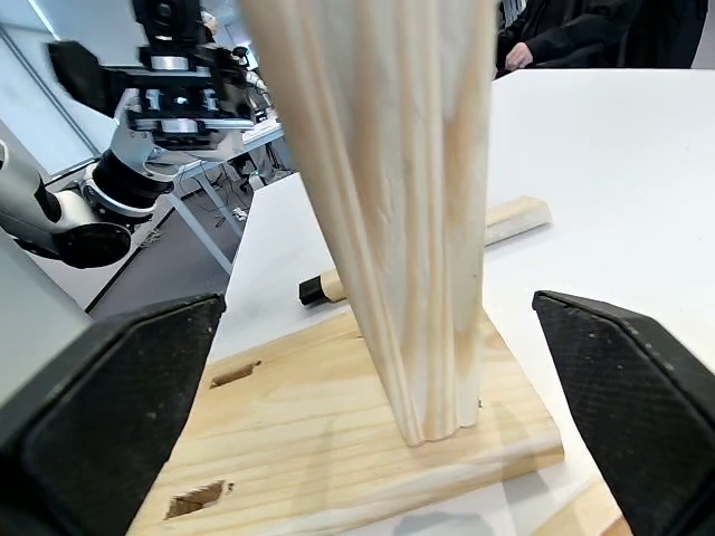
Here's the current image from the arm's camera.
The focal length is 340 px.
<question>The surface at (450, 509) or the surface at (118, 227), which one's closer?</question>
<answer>The surface at (450, 509).</answer>
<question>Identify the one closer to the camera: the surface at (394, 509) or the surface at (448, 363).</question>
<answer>The surface at (448, 363).</answer>
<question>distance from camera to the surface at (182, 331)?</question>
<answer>About 80 mm.</answer>
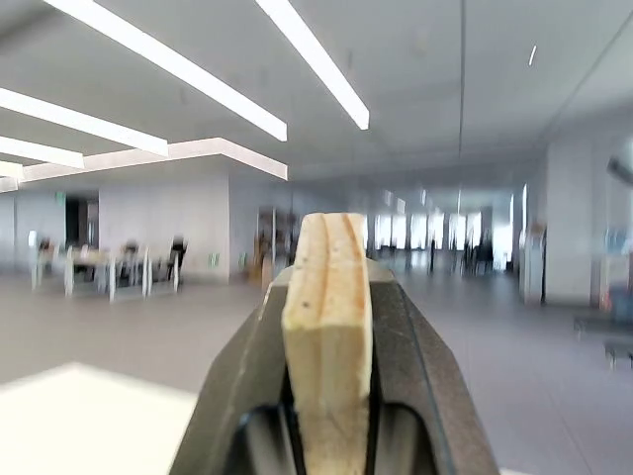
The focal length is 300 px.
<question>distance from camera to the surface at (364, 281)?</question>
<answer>About 64 mm.</answer>
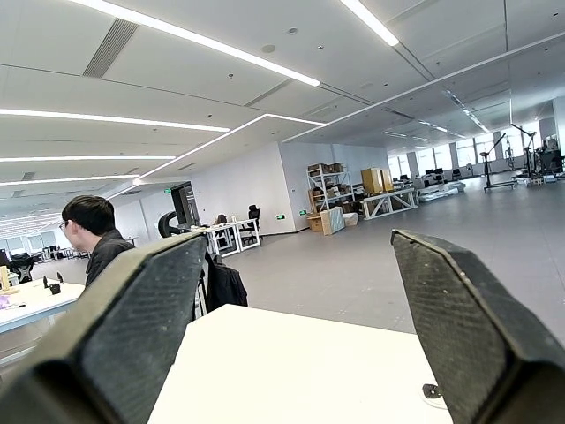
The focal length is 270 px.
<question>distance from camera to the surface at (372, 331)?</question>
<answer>About 545 mm.</answer>
